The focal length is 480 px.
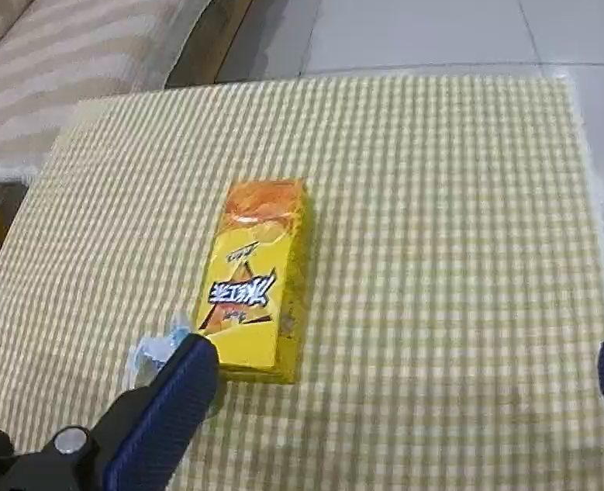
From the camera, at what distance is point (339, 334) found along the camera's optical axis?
298 millimetres

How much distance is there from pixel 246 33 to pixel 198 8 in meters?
0.517

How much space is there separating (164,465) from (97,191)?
39.1 centimetres

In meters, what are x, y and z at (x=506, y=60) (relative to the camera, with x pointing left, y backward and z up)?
(-0.478, -1.006, 0.444)

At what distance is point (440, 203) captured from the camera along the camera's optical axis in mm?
326

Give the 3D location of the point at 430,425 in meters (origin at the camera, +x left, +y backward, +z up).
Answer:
(-0.069, -0.254, -0.105)

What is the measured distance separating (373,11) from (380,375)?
47.85 inches

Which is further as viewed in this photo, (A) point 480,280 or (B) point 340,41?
(B) point 340,41

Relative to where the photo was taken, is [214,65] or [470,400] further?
[214,65]

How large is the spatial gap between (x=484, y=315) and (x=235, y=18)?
101.5 cm

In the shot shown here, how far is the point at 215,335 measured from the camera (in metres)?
0.277

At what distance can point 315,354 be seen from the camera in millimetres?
294

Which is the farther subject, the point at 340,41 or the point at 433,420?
the point at 340,41

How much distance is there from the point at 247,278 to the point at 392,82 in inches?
8.95

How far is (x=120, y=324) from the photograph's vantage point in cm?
34.3

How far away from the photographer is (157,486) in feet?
0.278

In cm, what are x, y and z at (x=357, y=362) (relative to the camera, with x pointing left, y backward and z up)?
(-3.2, -28.5, -7.2)

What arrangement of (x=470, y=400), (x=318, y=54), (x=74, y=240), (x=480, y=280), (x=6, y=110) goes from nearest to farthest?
(x=470, y=400) → (x=480, y=280) → (x=74, y=240) → (x=6, y=110) → (x=318, y=54)

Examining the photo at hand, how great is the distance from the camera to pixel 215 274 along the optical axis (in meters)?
0.300

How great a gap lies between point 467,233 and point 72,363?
1.026ft

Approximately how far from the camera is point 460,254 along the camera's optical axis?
302 millimetres

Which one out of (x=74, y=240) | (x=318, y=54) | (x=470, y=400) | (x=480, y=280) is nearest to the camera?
(x=470, y=400)

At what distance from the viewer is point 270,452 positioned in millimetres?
270
